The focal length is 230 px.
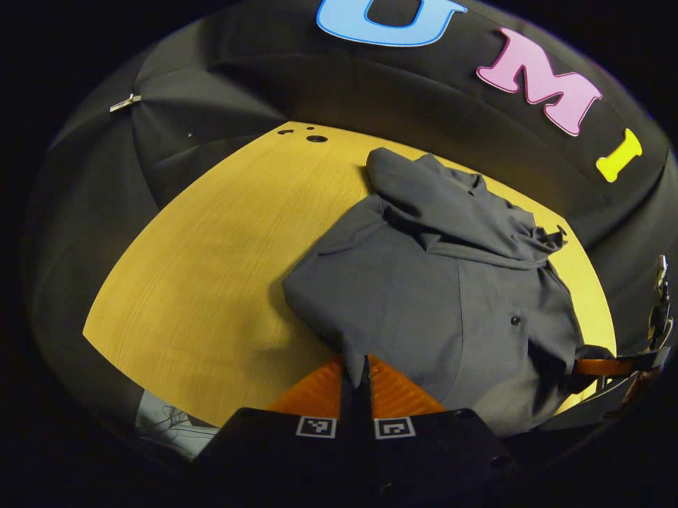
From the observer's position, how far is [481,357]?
0.20 m

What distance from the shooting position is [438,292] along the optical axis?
0.25m

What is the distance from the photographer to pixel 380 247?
28.8cm

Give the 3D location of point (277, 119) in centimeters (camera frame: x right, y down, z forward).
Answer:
(-20.8, -49.4, 59.5)

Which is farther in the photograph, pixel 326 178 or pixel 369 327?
pixel 326 178

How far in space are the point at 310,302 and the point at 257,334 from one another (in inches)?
2.55

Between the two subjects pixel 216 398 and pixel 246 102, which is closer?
pixel 216 398

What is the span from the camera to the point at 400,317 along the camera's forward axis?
0.23 m

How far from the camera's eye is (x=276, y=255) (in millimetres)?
263

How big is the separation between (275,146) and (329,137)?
15.9cm

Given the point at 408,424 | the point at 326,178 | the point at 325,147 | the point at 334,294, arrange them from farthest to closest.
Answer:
the point at 325,147 → the point at 326,178 → the point at 334,294 → the point at 408,424

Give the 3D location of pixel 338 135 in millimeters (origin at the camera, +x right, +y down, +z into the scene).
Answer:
(-8, -383, 566)

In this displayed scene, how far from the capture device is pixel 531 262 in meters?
0.29

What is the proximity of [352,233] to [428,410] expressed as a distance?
0.808 feet

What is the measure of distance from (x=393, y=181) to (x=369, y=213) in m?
0.08

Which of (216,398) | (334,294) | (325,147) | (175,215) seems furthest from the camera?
(325,147)

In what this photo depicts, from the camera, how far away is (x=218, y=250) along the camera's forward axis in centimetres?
25.4

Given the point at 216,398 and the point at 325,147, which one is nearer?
the point at 216,398

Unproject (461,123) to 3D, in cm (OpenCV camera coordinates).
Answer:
(31.4, -39.9, 43.8)

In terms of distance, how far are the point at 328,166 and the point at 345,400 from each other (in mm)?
442

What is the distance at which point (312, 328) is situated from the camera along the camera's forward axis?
20.2 cm

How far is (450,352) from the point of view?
0.20 meters

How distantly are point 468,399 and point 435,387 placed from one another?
0.161 feet
